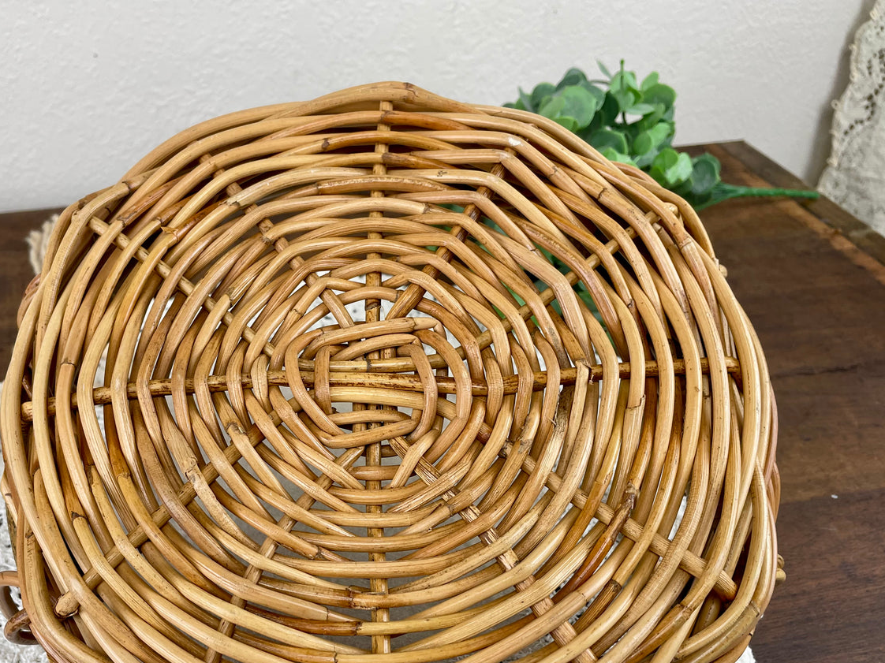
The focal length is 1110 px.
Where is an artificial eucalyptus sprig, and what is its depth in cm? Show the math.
Location: (636, 131)
Edge pixels: (541, 83), (815, 197)
Size in pixels = sqrt((815 - 541)^2 + (197 - 83)^2) = 297 px
True size ≈ 15.2 cm
Distance = focal length * true size / size in pixels = 1110 * 15.2 / 297 = 56.8 cm
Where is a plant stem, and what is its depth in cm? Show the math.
Location: (751, 191)
Edge pixels: (696, 205), (818, 192)
Size in pixels = sqrt((818 - 696)^2 + (205 - 192)^2) = 123 px
True size ≈ 6.6 cm
Distance = focal length * true size / size in pixels = 1110 * 6.6 / 123 = 59.6 cm
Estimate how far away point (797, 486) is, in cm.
49.5
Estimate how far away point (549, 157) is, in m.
0.44
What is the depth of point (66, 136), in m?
0.68
